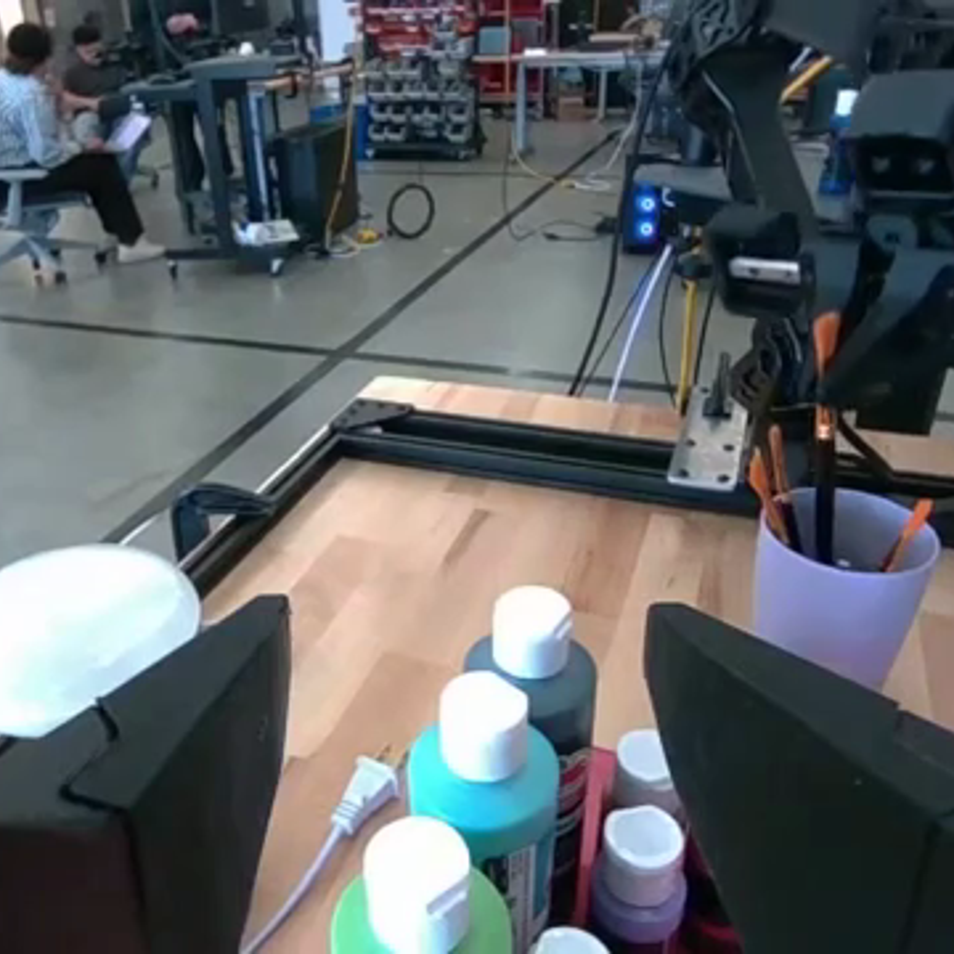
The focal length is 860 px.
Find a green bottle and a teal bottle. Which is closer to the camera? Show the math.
Green bottle: at (422, 904), depth ~ 20.8 cm
Teal bottle: at (480, 759), depth ~ 25.9 cm
Depths: 20.8 < 25.9
Answer: green bottle
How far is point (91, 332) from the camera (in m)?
3.715
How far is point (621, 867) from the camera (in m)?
0.289
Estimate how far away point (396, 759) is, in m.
0.460
